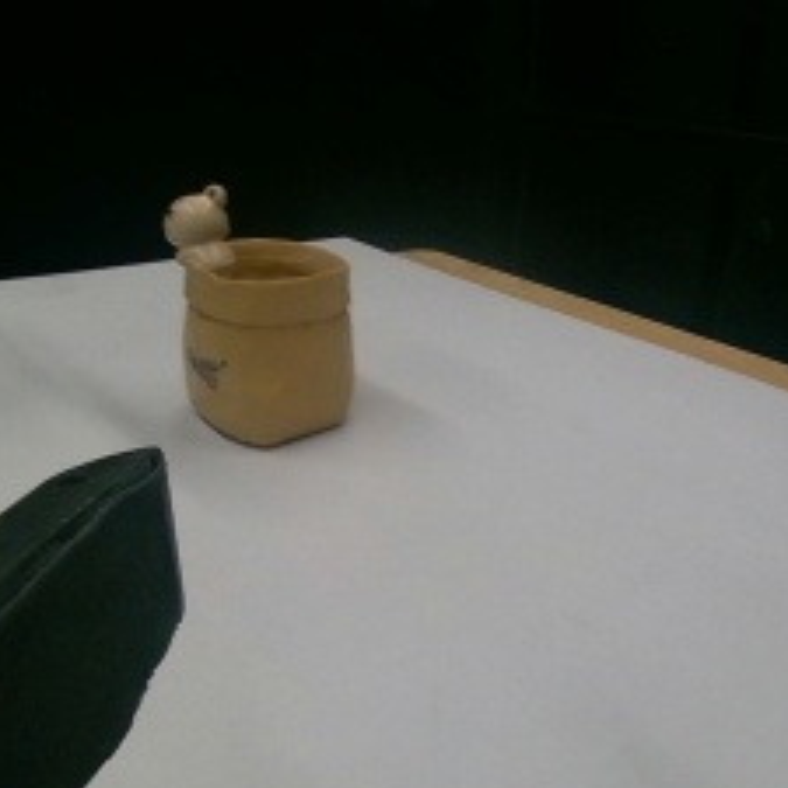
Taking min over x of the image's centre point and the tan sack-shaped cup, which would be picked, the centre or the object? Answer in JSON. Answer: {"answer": "the object"}
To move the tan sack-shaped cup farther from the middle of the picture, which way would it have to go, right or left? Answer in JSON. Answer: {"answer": "left"}
